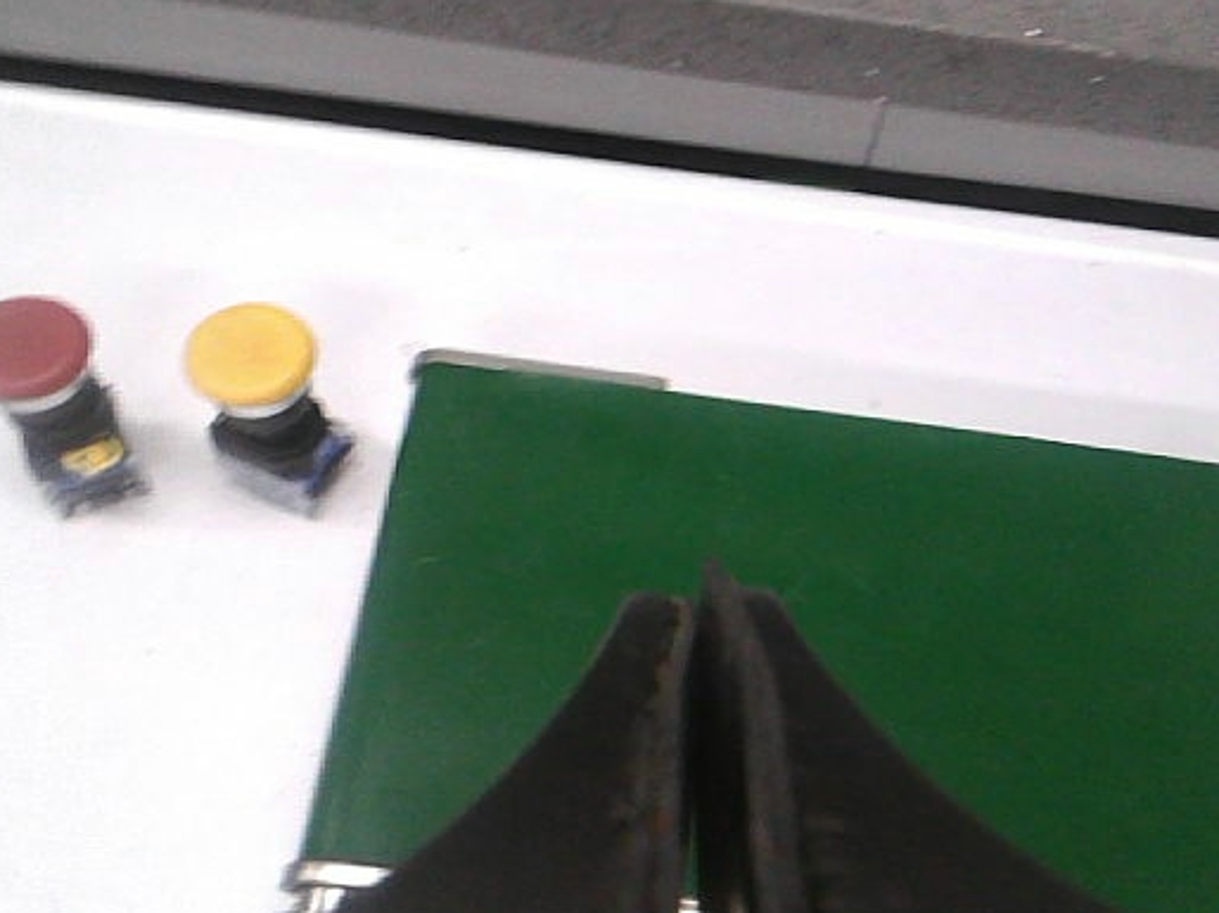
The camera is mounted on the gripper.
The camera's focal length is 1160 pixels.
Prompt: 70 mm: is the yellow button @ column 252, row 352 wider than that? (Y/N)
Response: N.

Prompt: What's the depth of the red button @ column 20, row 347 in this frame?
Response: 343 mm.

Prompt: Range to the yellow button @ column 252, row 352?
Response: 352 mm.

